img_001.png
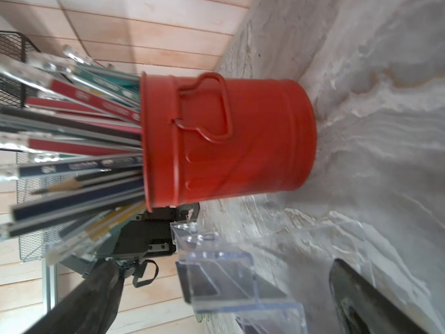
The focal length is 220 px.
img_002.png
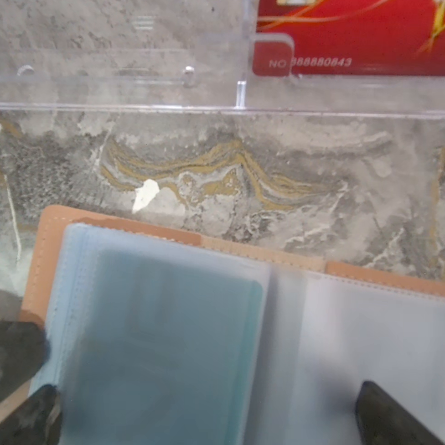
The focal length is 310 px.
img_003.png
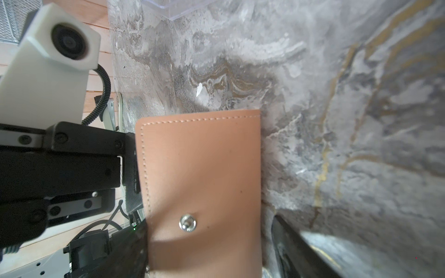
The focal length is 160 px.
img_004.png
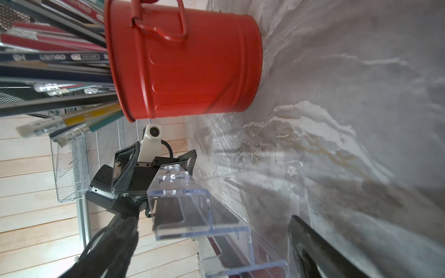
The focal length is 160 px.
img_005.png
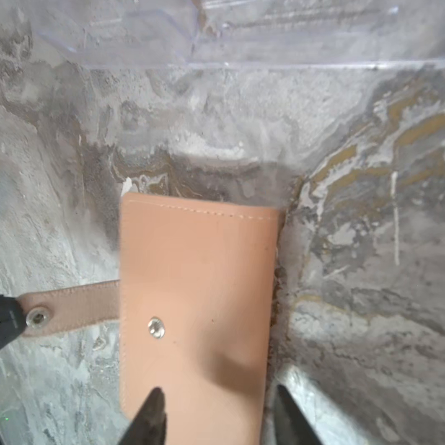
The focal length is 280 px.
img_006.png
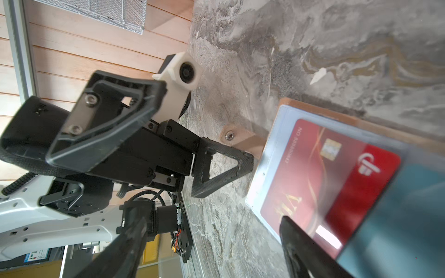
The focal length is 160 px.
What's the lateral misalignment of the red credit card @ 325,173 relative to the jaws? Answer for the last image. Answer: 7 centimetres to the right
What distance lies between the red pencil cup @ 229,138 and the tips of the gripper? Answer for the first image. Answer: 6 centimetres
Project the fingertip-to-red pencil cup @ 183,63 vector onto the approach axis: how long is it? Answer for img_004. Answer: 6 centimetres
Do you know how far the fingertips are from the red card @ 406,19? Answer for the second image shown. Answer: 12 centimetres
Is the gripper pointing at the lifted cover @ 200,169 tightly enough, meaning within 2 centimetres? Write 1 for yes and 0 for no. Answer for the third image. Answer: 0
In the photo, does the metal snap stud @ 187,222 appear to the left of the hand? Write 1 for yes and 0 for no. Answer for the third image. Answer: 1
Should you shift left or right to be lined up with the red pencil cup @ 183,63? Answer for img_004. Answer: Left
